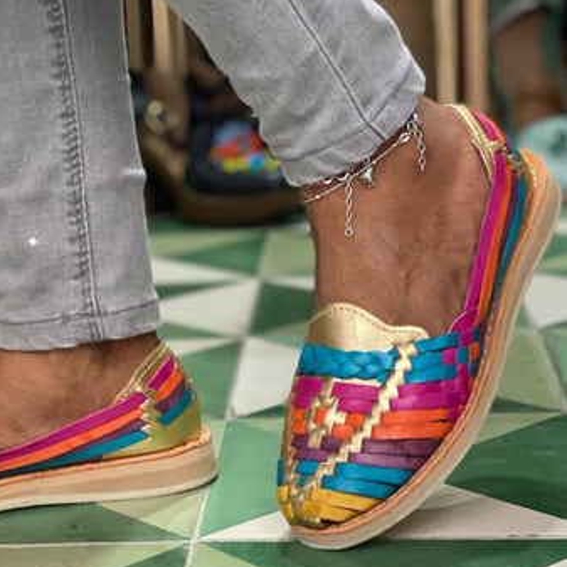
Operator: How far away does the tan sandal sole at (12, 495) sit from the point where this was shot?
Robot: 116.8 centimeters
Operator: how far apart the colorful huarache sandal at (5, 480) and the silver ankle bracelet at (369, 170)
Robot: 26.9 centimeters
